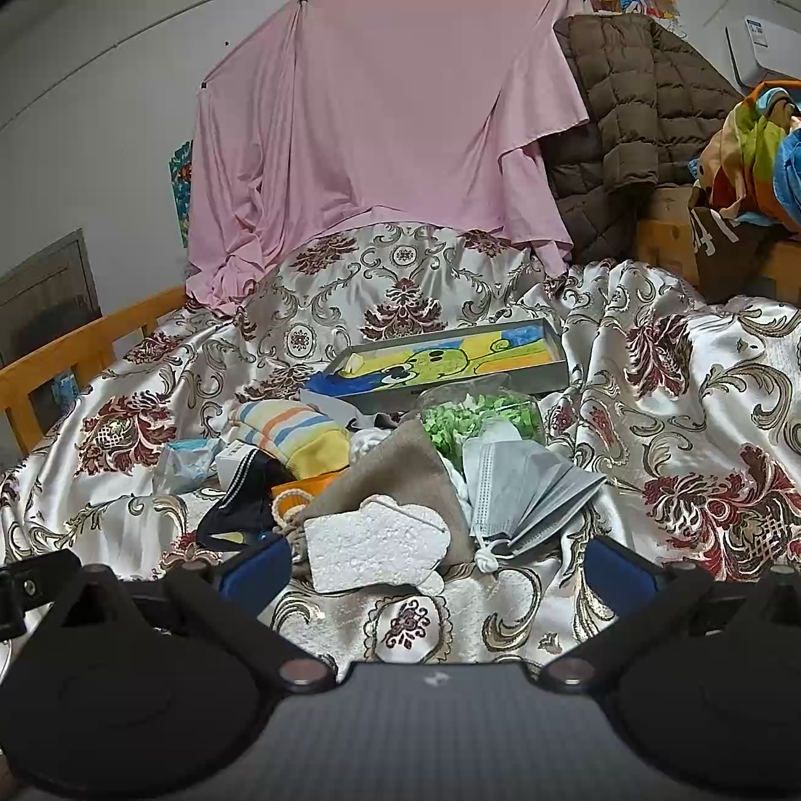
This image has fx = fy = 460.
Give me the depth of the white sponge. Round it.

12 inches.

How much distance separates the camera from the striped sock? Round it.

17 inches.

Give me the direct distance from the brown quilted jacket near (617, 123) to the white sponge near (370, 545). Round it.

35 inches.

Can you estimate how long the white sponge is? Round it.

4 inches.

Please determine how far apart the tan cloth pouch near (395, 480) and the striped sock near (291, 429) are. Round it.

6 inches.

